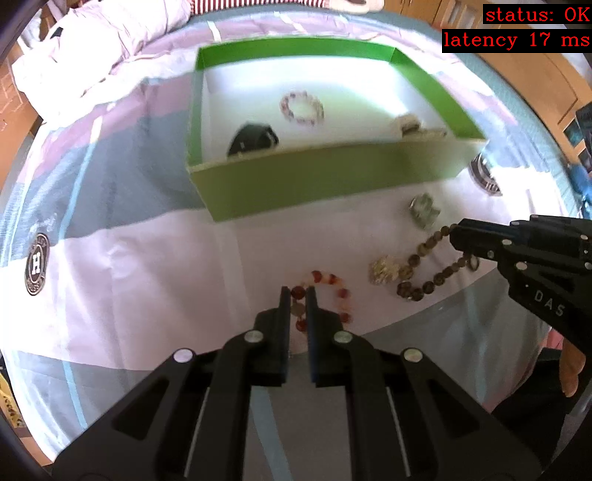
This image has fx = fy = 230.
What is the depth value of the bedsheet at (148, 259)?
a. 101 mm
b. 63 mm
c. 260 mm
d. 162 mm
d. 162 mm

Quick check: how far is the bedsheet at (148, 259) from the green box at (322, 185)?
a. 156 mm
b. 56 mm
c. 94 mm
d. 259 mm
a. 156 mm

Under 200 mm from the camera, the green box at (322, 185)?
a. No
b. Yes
b. Yes

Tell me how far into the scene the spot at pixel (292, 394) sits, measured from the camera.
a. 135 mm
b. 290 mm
a. 135 mm

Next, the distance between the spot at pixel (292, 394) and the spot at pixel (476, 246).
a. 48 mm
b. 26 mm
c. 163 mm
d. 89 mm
c. 163 mm

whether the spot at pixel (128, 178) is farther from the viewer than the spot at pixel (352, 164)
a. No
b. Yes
b. Yes

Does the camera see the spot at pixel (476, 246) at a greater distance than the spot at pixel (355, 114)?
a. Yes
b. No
b. No

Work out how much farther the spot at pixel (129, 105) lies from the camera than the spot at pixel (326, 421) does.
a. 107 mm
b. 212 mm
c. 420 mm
a. 107 mm

